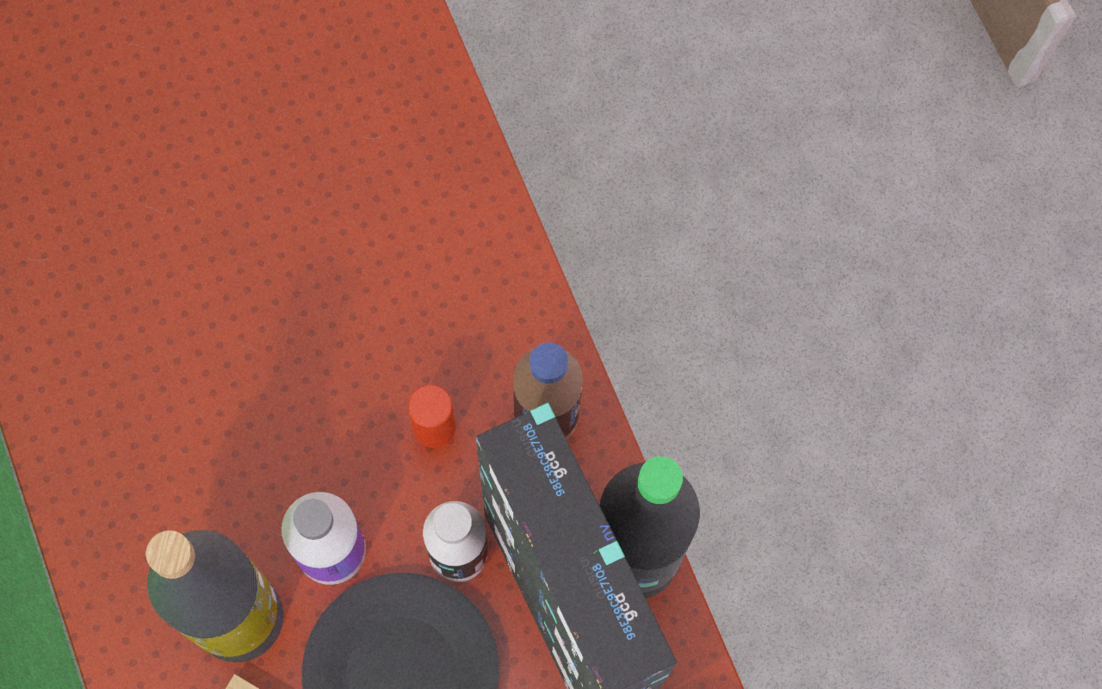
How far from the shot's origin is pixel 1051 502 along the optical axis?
246.9 centimetres

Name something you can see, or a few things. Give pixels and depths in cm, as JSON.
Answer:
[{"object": "cylinder", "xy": [431, 415], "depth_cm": 143.7}]

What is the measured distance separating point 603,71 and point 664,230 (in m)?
0.275

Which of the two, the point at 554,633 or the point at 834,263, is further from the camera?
the point at 834,263

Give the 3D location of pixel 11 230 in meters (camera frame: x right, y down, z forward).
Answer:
(-0.485, -0.103, 1.558)

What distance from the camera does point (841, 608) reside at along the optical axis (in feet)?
7.938

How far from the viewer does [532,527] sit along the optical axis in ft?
3.934

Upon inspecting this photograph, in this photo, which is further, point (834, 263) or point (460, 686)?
point (834, 263)

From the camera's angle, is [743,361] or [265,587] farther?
[743,361]

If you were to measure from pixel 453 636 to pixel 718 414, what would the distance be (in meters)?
1.108

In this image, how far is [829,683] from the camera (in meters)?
2.389

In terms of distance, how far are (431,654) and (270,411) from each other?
0.841 ft

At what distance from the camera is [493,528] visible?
1.448m

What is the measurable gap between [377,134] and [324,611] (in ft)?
1.450

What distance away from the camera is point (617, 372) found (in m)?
2.516

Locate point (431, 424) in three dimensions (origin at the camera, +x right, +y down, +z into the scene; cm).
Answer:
(-9.9, 6.6, 143.5)

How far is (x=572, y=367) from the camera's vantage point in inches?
54.67

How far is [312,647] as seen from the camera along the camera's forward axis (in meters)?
1.435
